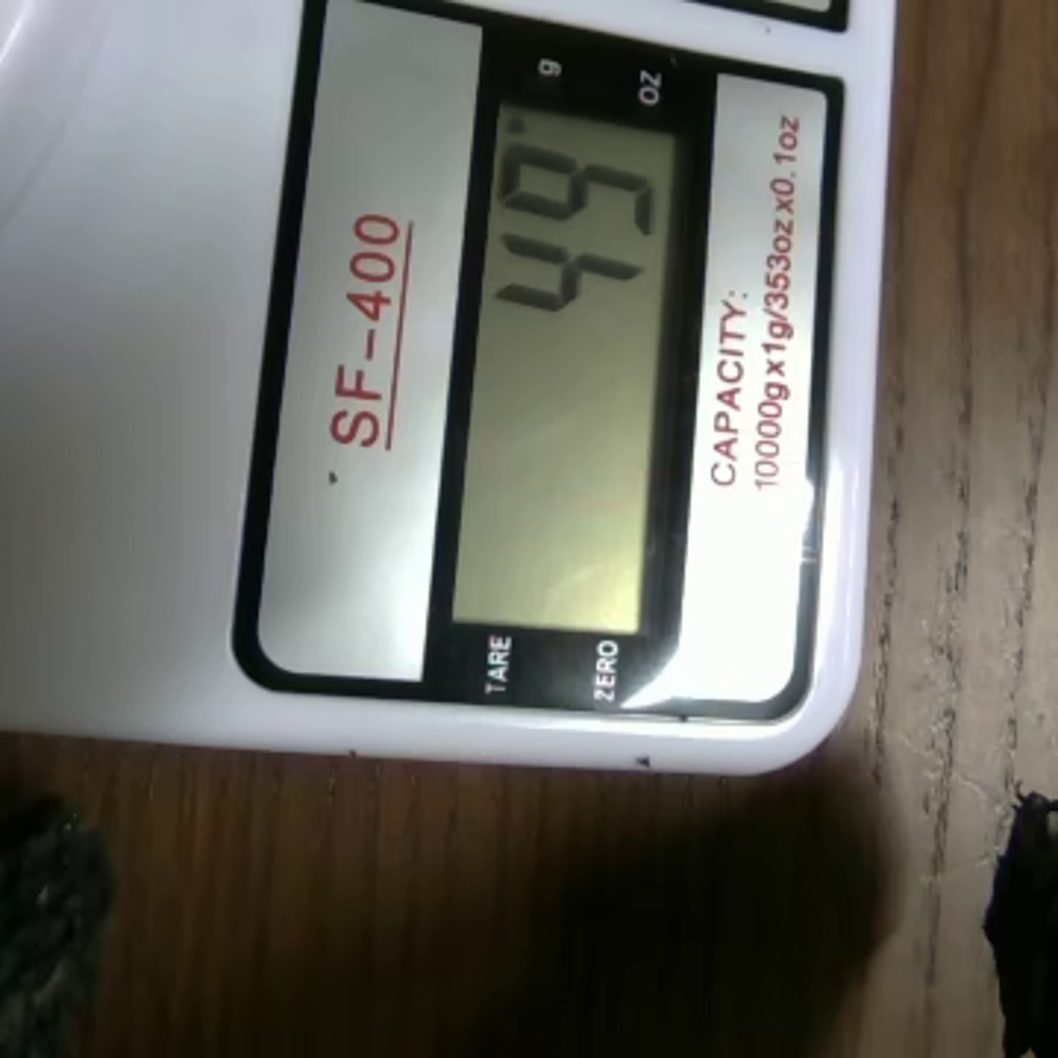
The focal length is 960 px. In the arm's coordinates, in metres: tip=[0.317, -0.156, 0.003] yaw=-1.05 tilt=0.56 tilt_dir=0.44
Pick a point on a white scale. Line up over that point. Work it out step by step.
White scale: pixel (242, 354)
Where the gripper would land: (545, 837)
Offset right in the picture ≈ -0.030 m
Offset up in the picture ≈ 0.050 m
Picture right, in the arm's axes = (cos(yaw), sin(yaw)) = (cos(-1.05), sin(-1.05)) = (0.498, -0.867)
Picture up, in the arm's axes = (-sin(yaw), cos(yaw)) = (0.867, 0.498)
Move = offset right * picture right + offset up * picture up = -0.030 * (0.498, -0.867) + 0.050 * (0.867, 0.498) = (0.028, 0.051) m
Goal = tip + move = (0.317, -0.156) + (0.028, 0.051) = (0.345, -0.105) m
Distance to move = sqrt(0.028^2 + 0.051^2) = 0.058 m
Lined up before moving (within 0.02 m)? 0.058 >= 0.02, so no
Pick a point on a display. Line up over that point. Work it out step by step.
Display: pixel (574, 277)
Where the gripper would land: (545, 837)
Offset right in the picture ≈ 0.002 m
Offset up in the picture ≈ 0.059 m
Picture right, in the arm's axes = (cos(yaw), sin(yaw)) = (cos(-1.05), sin(-1.05)) = (0.498, -0.867)
Picture up, in the arm's axes = (-sin(yaw), cos(yaw)) = (0.867, 0.498)
Move = offset right * picture right + offset up * picture up = 0.002 * (0.498, -0.867) + 0.059 * (0.867, 0.498) = (0.052, 0.028) m
Goal = tip + move = (0.317, -0.156) + (0.052, 0.028) = (0.369, -0.128) m
Distance to move = sqrt(0.052^2 + 0.028^2) = 0.059 m
Lined up before moving (within 0.02 m)? 0.059 >= 0.02, so no
